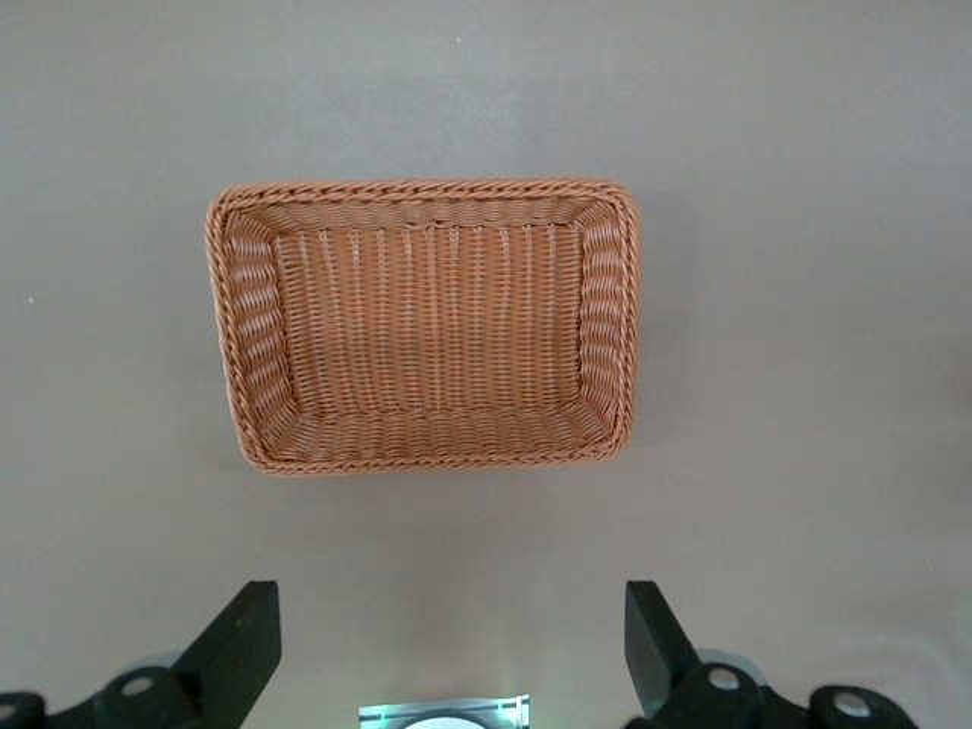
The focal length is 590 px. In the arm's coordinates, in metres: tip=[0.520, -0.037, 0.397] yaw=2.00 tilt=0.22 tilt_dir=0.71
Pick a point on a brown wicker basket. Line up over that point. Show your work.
Brown wicker basket: pixel (243, 348)
Going straight down, the gripper lands at: (451, 313)
Error right in the image ≈ -0.172 m
Error up in the image ≈ -0.014 m
Image right, in the arm's axes = (cos(yaw), sin(yaw)) = (cos(2.00), sin(2.00)) = (-0.416, 0.909)
Image up, in the arm's axes = (-sin(yaw), cos(yaw)) = (-0.909, -0.416)
Move = error right * image right + error up * image up = -0.172 * (-0.416, 0.909) + (-0.014) * (-0.909, -0.416) = (0.084, -0.151) m
New position = tip + move = (0.520, -0.037) + (0.084, -0.151) = (0.604, -0.188) m
Length of the move = sqrt(0.084^2 + (-0.151)^2) = 0.173 m
Lined up already (within 0.02 m)? 0.173 >= 0.02, so no
